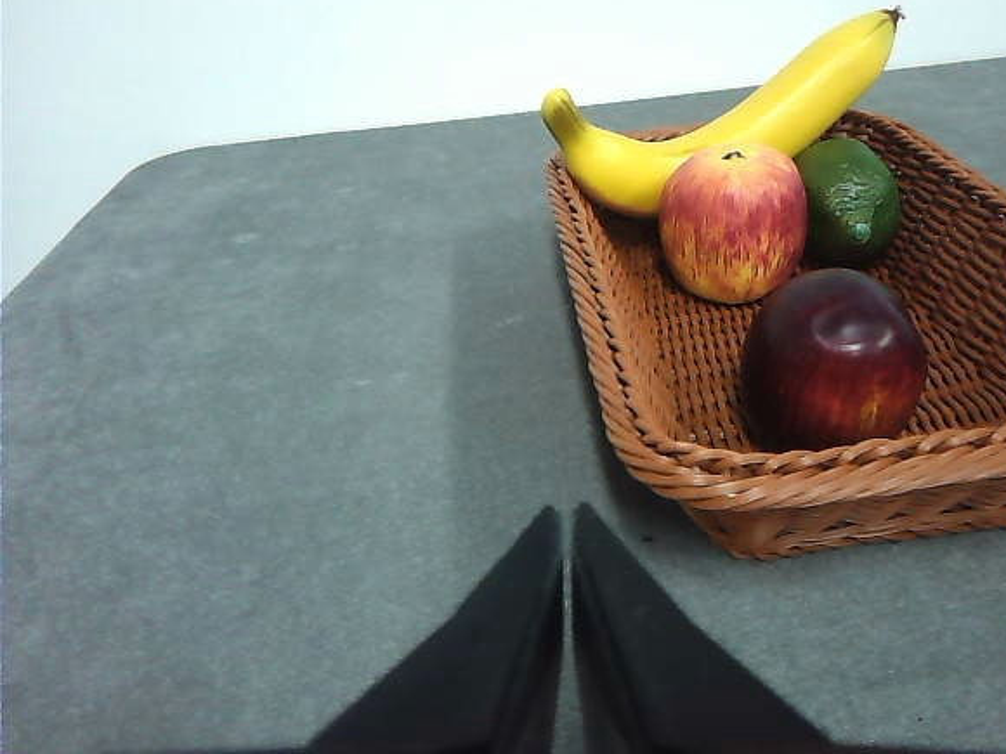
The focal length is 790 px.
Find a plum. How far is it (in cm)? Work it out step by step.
Position in the image: (836, 357)
Opposite edges: (743, 373), (921, 341)
Span in the image = sqrt((921 - 743)^2 + (373 - 341)^2) = 181 px
Actual span: about 6.1 cm
Depth = focal length * actual span / span in the image = 790 * 6.1 / 181 = 26.6 cm
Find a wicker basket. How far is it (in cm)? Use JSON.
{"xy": [868, 477], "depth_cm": 20.8}
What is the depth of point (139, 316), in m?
0.434
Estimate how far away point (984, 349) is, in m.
0.325
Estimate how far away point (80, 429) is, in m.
0.351
